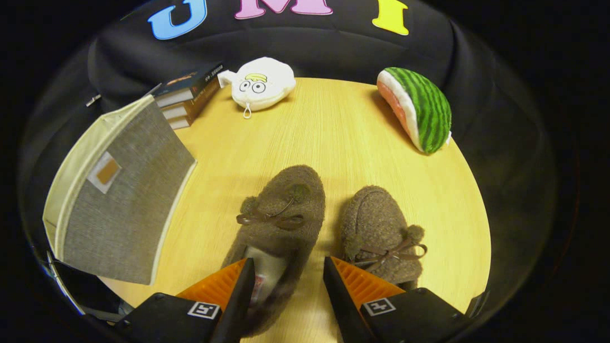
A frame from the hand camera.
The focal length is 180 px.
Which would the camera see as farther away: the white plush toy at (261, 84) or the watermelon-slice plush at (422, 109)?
the white plush toy

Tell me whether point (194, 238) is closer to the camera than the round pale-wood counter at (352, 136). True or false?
true

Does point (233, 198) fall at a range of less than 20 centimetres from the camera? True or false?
false

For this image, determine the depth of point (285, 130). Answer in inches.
14.3 inches

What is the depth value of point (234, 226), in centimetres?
22.6 centimetres

